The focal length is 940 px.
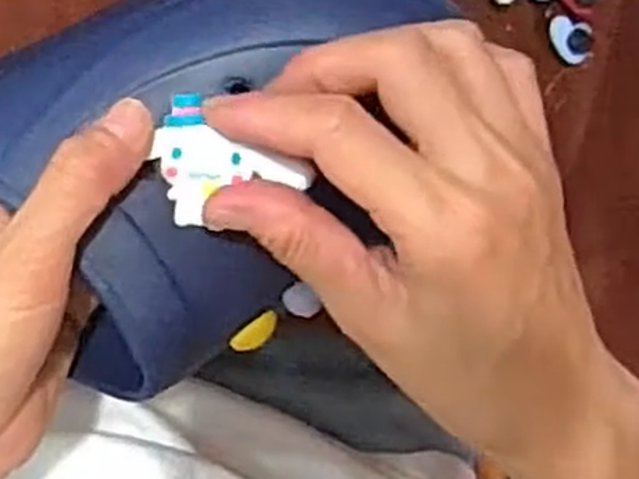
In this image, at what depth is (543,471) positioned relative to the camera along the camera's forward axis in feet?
0.930

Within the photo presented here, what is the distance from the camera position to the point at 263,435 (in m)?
0.459

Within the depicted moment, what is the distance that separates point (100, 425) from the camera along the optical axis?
16.93 inches

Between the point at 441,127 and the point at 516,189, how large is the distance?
0.082 feet

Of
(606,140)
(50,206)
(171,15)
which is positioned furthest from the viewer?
(606,140)

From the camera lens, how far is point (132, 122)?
10.41 inches

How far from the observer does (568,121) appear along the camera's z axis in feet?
1.379

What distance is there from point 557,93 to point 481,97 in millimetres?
162

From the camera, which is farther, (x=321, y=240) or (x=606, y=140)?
(x=606, y=140)

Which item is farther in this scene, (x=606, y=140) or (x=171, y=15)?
(x=606, y=140)

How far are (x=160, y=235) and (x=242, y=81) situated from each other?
0.054 metres

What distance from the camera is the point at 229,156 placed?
0.898 ft

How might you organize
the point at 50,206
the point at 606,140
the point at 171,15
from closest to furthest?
the point at 50,206, the point at 171,15, the point at 606,140

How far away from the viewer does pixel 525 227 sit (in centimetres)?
25.4

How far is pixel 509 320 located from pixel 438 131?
52mm

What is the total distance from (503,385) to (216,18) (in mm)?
139

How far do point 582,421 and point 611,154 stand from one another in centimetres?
17.9

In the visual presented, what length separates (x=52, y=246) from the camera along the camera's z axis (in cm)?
24.9

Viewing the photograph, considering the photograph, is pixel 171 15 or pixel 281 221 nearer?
pixel 281 221

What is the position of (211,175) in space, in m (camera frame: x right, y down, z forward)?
(-0.032, -0.019, 0.275)

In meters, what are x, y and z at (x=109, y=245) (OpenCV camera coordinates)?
(-0.063, 0.002, 0.277)

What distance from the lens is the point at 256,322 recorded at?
31.9 centimetres

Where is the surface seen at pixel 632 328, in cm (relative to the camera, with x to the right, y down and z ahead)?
(13.5, 3.7, 43.9)
